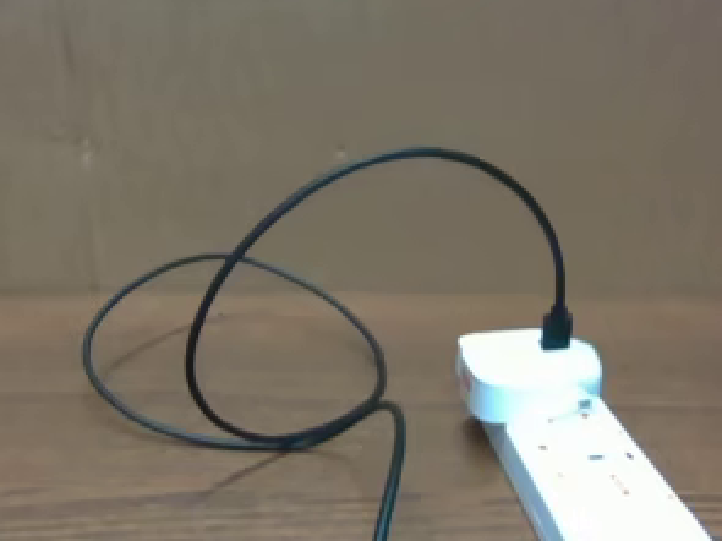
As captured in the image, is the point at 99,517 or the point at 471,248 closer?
the point at 99,517

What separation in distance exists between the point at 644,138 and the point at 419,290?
195 millimetres

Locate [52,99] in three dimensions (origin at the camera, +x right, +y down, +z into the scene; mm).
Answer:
(-227, -126, 569)

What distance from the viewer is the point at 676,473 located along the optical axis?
1.390 feet

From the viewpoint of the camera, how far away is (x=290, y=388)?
0.49 m

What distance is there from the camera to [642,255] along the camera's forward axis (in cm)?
63.4

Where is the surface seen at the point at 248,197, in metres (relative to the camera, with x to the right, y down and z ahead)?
(-0.087, -0.056, 0.604)

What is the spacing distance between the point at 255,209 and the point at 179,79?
110 millimetres

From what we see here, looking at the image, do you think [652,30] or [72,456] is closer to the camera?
[72,456]

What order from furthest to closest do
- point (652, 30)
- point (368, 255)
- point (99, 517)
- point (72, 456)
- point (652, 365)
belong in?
point (368, 255) > point (652, 30) > point (652, 365) > point (72, 456) > point (99, 517)

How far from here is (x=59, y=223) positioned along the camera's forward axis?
605mm

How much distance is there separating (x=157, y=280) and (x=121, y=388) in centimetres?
15.4

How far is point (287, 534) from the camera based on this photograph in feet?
1.21

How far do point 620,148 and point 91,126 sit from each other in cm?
38.6

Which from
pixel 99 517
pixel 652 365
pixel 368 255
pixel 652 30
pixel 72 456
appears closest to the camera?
pixel 99 517

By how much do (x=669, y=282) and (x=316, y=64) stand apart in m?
0.32

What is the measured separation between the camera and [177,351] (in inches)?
21.04

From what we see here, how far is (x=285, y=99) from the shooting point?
1.895ft

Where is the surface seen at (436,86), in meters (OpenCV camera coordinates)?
(0.051, -0.129, 0.580)

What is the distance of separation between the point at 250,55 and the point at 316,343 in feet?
0.68

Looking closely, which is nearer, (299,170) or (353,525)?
(353,525)

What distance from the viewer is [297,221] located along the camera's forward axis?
0.61 meters

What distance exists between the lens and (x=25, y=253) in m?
0.61
